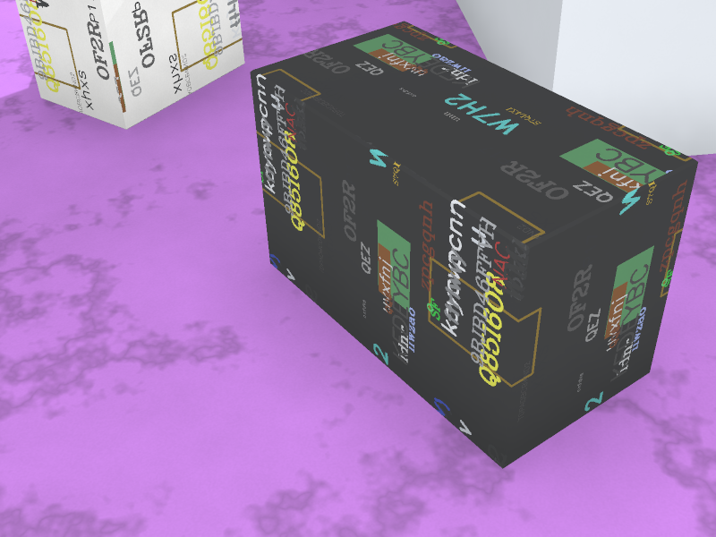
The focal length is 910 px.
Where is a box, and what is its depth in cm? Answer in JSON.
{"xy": [470, 228], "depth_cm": 22.9}
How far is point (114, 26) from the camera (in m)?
0.401
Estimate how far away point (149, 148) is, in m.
0.414
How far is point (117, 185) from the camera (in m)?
0.389
